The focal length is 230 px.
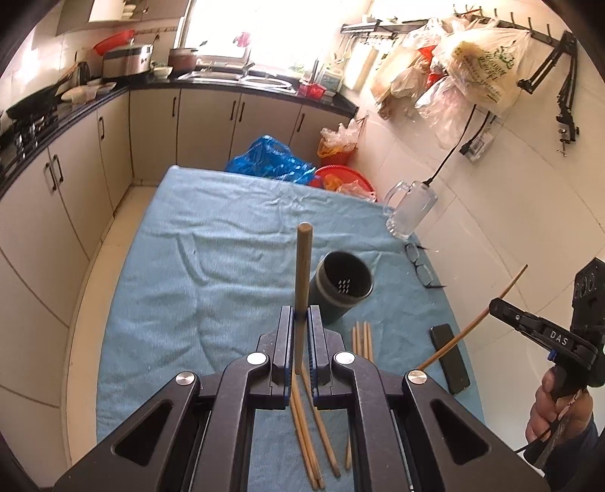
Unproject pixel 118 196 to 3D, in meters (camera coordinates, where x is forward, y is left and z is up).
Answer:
(1.140, 1.183, 0.365)

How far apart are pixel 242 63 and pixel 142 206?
4.264ft

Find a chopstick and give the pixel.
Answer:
(303,273)

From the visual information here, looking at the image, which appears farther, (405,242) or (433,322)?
(405,242)

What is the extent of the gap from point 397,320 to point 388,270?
127 mm

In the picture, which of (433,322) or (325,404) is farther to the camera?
(433,322)

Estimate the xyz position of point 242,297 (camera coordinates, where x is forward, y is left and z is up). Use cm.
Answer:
(34.6, 9.0, -6.9)

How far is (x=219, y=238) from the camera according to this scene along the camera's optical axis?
402 mm

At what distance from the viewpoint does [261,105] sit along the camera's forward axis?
45.05 inches

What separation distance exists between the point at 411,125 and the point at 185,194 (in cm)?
89.8

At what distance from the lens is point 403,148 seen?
85.9cm

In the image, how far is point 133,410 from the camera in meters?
0.180

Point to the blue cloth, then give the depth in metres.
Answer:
(212, 265), 0.366 metres

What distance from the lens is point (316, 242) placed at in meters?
0.479

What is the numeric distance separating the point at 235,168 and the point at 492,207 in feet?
2.794

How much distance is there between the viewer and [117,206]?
1196 millimetres

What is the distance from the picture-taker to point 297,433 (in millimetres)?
236

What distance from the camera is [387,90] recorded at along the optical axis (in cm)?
79.4

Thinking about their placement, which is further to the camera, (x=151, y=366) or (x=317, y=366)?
(x=151, y=366)
